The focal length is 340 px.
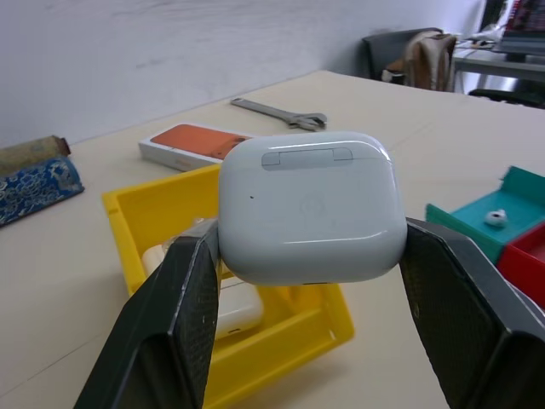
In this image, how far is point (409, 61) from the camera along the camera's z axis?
1.08 metres

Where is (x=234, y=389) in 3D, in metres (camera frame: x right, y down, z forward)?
(-0.020, 0.105, 0.190)

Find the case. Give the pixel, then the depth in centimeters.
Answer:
(312, 207), 9.2 centimeters

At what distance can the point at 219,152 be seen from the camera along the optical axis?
487 millimetres

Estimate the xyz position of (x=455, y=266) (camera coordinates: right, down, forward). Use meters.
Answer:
(0.038, 0.012, 0.068)

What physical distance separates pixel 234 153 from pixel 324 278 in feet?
0.15

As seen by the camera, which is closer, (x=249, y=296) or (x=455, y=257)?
(x=455, y=257)

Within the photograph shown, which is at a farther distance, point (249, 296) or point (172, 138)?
point (172, 138)

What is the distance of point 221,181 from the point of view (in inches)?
3.99

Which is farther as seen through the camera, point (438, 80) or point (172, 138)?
point (438, 80)

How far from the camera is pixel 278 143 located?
0.335 feet

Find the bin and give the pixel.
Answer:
(163, 217)

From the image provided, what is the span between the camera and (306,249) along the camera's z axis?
8.9 centimetres

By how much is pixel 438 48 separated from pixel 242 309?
45.08 inches

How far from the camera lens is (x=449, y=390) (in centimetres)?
7.1

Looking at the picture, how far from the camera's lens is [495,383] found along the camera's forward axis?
6.1cm

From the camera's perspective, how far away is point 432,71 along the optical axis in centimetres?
104.8

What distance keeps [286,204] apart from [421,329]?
47 mm

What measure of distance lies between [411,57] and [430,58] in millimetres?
59
